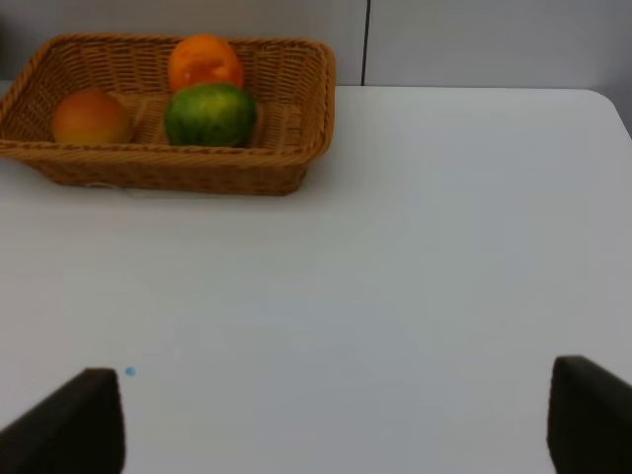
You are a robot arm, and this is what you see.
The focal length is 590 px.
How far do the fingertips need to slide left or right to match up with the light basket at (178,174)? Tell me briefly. For the light basket at (178,174): 4.8 inches left.
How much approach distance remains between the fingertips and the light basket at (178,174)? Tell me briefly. Something like 15.6 inches.
